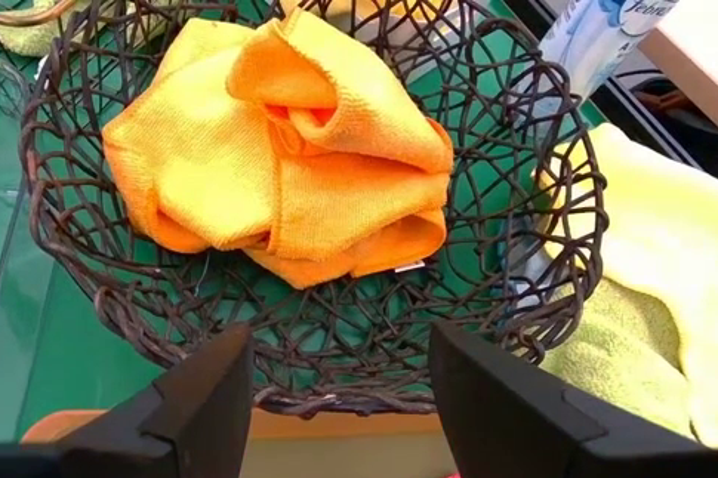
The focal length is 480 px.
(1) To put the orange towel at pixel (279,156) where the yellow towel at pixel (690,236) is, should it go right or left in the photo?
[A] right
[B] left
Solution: A
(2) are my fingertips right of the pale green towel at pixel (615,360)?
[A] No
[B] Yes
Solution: A
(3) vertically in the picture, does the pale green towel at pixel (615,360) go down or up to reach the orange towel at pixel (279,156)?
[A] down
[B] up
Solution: B
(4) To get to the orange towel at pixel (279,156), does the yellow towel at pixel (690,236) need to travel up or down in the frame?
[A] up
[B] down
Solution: A
